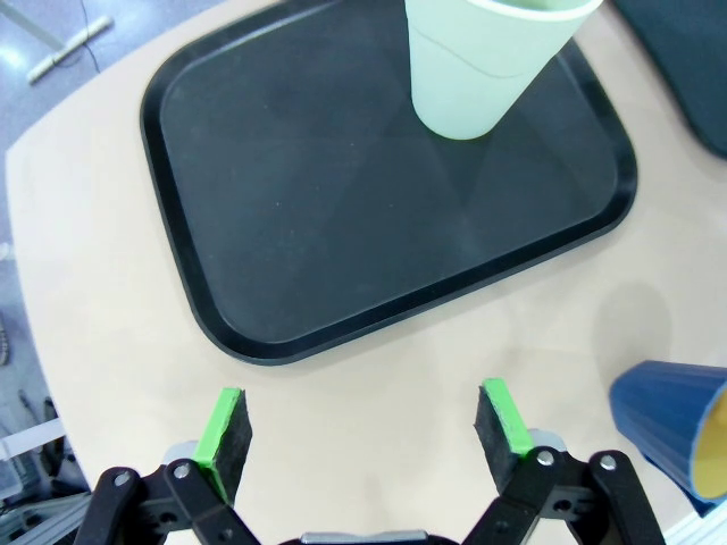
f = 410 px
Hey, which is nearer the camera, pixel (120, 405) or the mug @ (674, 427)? mug @ (674, 427)
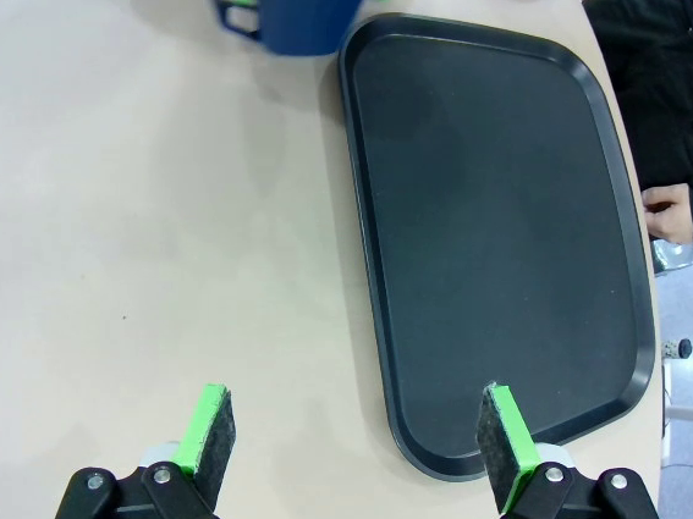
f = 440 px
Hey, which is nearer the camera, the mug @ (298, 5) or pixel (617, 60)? mug @ (298, 5)
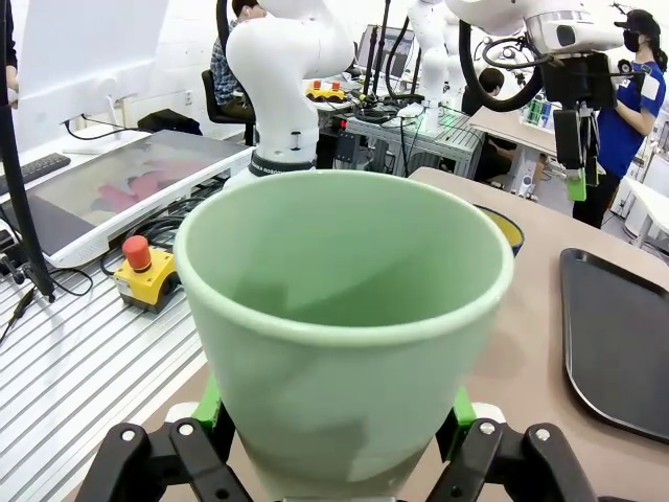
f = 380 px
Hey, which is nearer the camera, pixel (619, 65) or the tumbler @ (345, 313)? tumbler @ (345, 313)
